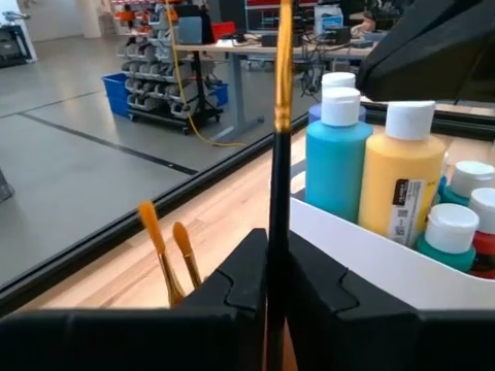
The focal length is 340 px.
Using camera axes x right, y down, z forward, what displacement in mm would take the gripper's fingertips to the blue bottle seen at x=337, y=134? (58, -58, 129)
